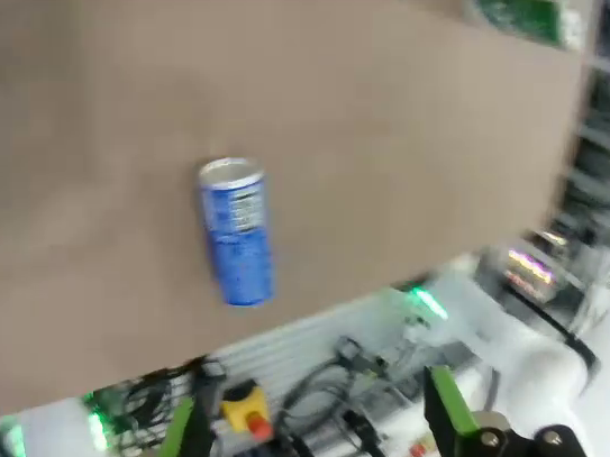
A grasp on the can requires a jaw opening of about 51 mm.
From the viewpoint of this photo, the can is 312 mm away.
